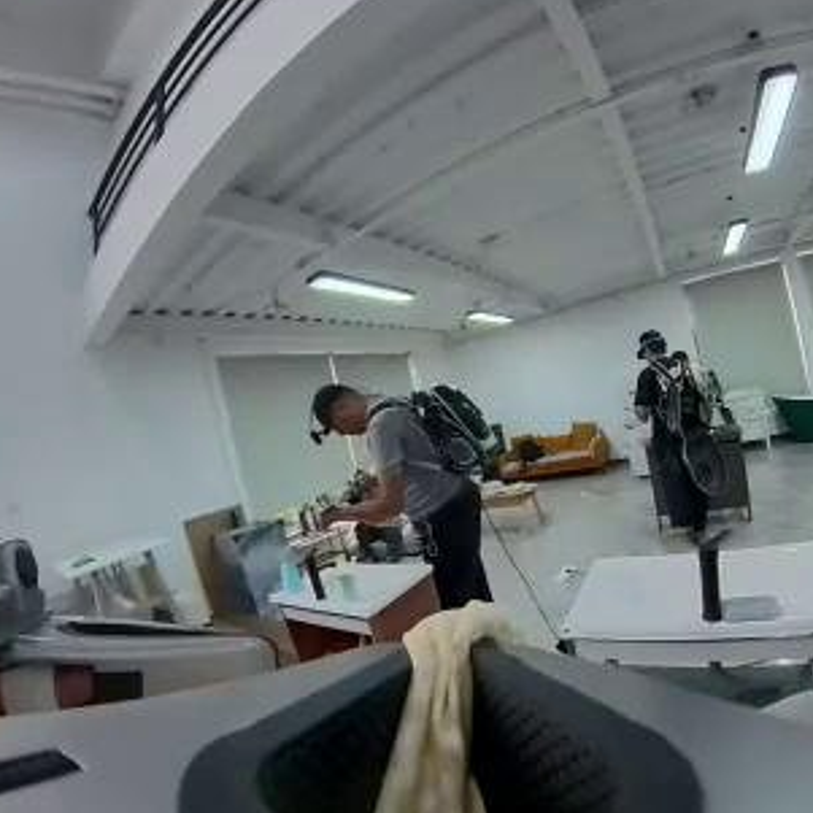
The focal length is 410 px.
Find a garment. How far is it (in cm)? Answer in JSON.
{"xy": [401, 444], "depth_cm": 161.6}
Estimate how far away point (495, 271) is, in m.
4.346
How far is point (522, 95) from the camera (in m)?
1.692
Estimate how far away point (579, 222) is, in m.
3.401
